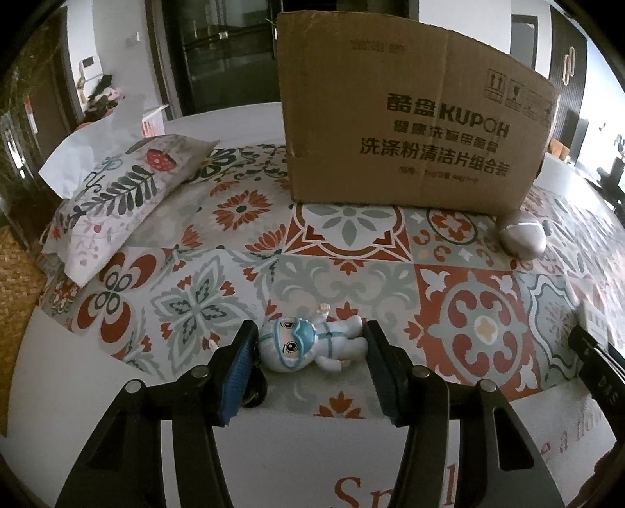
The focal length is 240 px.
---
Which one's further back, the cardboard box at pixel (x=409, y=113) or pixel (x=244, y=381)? The cardboard box at pixel (x=409, y=113) is the more distant one.
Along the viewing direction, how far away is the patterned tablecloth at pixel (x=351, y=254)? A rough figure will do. The depth is 162 mm.
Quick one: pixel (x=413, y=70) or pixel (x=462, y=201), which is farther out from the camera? Pixel (x=462, y=201) is further.
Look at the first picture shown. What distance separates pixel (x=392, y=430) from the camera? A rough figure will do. The depth is 92 mm.
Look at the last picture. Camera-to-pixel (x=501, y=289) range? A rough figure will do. 135 mm, roughly.
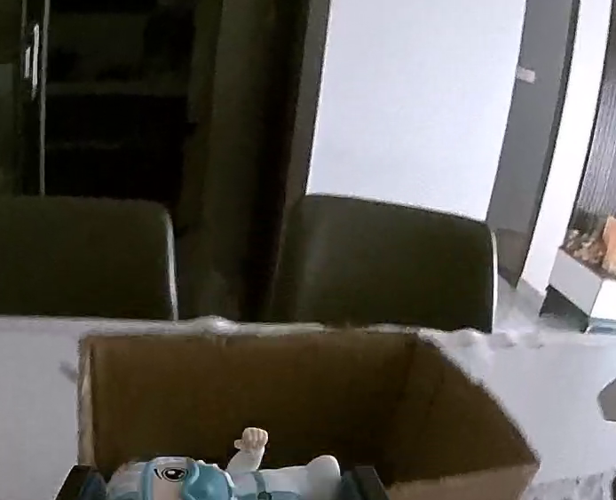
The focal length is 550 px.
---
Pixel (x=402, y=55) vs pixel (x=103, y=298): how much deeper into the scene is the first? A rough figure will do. My estimate is 780 mm.
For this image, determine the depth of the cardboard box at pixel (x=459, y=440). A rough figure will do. 332 mm or so.
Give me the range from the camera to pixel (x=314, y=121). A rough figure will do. That's 1428 mm.
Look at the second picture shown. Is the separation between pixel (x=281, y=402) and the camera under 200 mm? no
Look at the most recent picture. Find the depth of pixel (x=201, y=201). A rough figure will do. 1676 mm, roughly.
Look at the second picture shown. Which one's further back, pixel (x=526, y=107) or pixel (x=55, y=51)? Looks like pixel (x=526, y=107).
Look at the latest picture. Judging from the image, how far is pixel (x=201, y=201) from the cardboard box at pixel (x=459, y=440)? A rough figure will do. approx 1437 mm
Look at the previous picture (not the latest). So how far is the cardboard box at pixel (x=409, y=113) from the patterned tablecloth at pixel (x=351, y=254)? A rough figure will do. Looks like 106 mm.
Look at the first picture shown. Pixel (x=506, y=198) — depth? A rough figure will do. Estimated at 163 mm.
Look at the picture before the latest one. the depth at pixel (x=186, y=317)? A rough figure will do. It's about 135 mm away.
